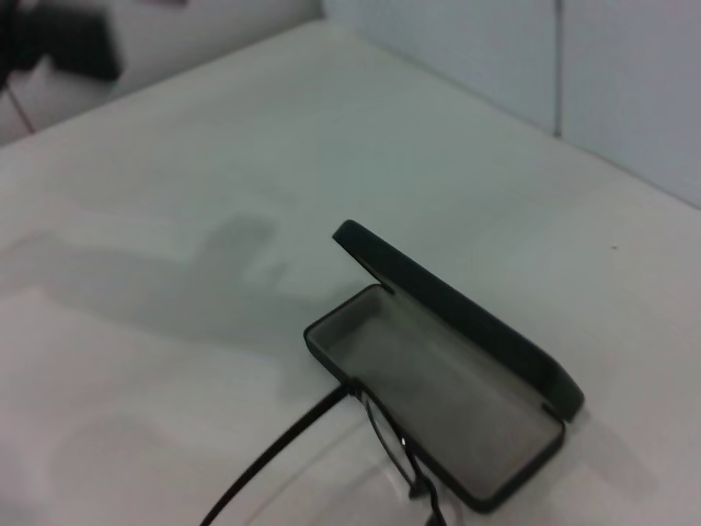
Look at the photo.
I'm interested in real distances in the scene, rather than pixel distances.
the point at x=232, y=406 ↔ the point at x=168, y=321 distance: 4 inches
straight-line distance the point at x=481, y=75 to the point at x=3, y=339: 17 inches
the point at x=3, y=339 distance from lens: 18 inches
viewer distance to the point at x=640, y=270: 17 inches
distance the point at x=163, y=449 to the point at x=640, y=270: 12 inches
